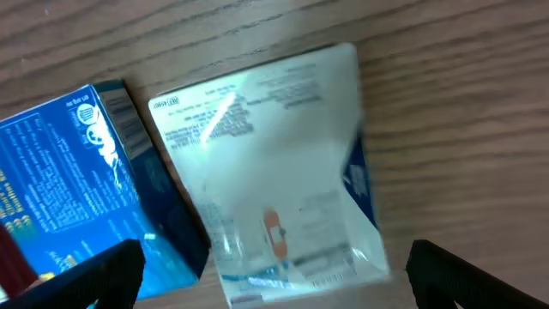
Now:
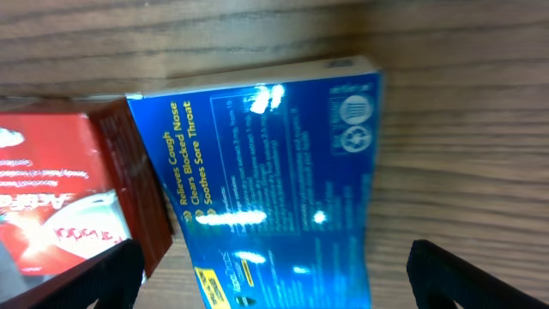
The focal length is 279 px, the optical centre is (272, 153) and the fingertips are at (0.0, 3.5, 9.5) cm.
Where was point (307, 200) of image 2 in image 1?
[86, 189]
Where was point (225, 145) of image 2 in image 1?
[16, 161]
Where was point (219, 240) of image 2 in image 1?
[39, 240]
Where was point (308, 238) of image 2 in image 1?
[101, 220]
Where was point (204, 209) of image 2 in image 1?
[20, 217]
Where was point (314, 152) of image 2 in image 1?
[73, 151]
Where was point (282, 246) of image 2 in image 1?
[87, 232]
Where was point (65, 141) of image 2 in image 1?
out of view
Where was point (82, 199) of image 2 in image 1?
out of view
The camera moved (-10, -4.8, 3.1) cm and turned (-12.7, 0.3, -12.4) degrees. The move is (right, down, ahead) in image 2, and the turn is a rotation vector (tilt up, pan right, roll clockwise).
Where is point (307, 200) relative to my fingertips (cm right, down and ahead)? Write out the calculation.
Match in image 1: (86, 189)
Lens distortion: small
With the camera's turn undone = (86, 189) rotated by (12.7, -0.3, 12.4) degrees = (85, 86)
Shift in x = 85 - 307 = -222 px
Pixels from centre = 85 - 272 = -187 px
Depth = (focal length * move right - pixels from centre * move ahead) / shift = (279 * (-10) - (-187) * 3.1) / (-222) = (-2790 - (-579.7)) / (-222) = -2210.3 / (-222) = 10.0 cm
Right of the camera = (x - centre x) * depth / focal length = (307 - 272) * 10.0 / 279 = 1.3 cm
Down from the camera = (y - centre y) * depth / focal length = (200 - 153) * 10.0 / 279 = 1.7 cm
Offset = (right, down, depth) - fingertips = (1.3, 1.7, 10.0) - (0.0, 3.5, 9.5) = (1.3, -1.8, 0.5) cm
Is that point where the fingertips would close? maybe
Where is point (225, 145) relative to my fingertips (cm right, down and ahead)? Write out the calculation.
Match in image 1: (16, 161)
Lens distortion: small
With the camera's turn undone = (16, 161) rotated by (12.7, -0.3, 12.4) degrees = (14, 40)
Shift in x = 14 - 225 = -211 px
Pixels from centre = 14 - 272 = -258 px
Depth = (focal length * move right - pixels from centre * move ahead) / shift = (279 * (-10) - (-258) * 3.1) / (-211) = (-2790 - (-799.8)) / (-211) = -1990.2 / (-211) = 9.4 cm
Right of the camera = (x - centre x) * depth / focal length = (225 - 272) * 9.4 / 279 = -1.6 cm
Down from the camera = (y - centre y) * depth / focal length = (145 - 153) * 9.4 / 279 = -0.3 cm
Offset = (right, down, depth) - fingertips = (-1.6, -0.3, 9.4) - (0.0, 3.5, 9.5) = (-1.6, -3.8, -0.1) cm
Is that point where the fingertips would close? no
